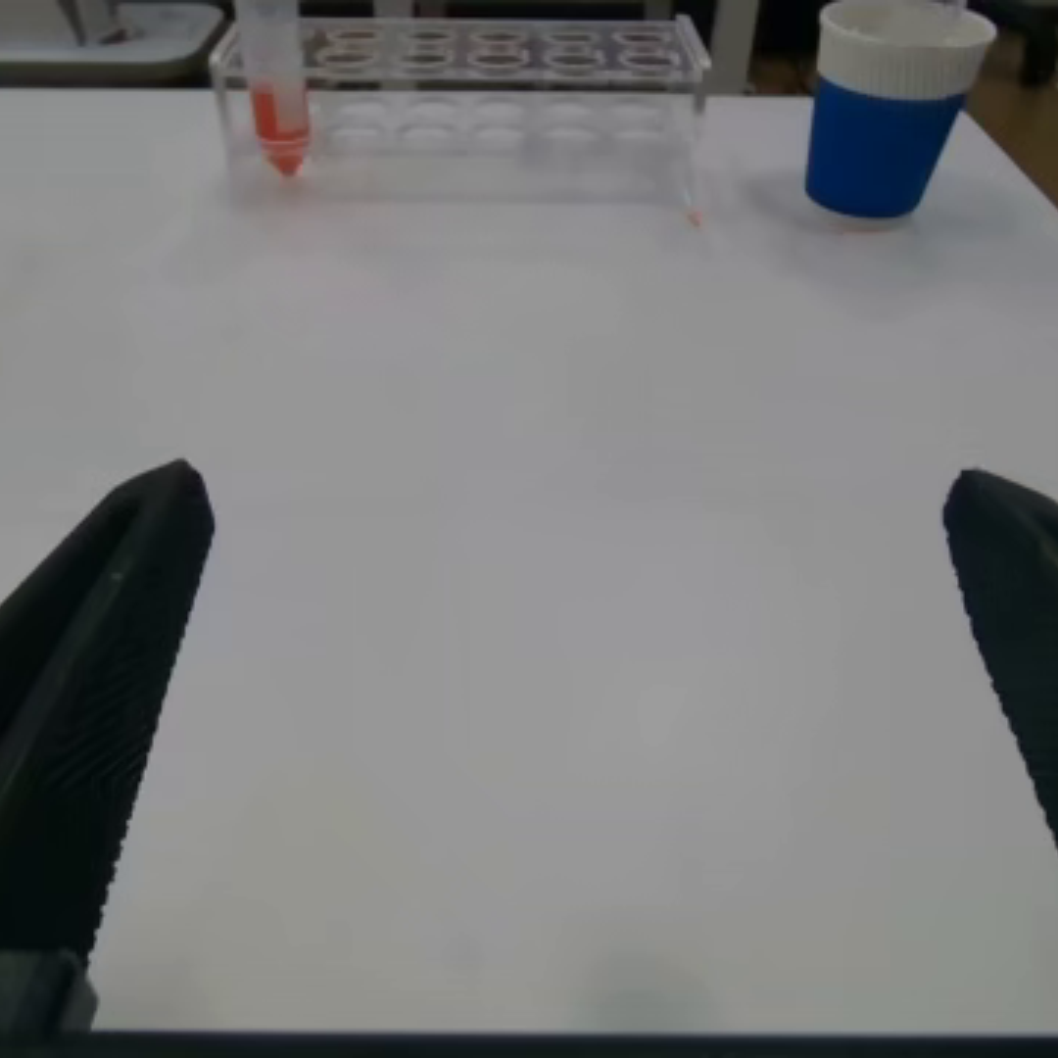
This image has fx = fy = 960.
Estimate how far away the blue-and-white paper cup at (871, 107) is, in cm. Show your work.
Physical size ≈ 6.4 cm
Edges: (816, 103), (956, 115)
Size in the image = √((956 − 816)² + (115 − 103)²) = 141 px
Depth = focal length × physical size / size in the image = 960 × 6.4 / 141 = 43.6 cm
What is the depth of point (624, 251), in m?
0.47
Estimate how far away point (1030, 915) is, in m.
0.23
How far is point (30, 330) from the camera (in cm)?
41.3
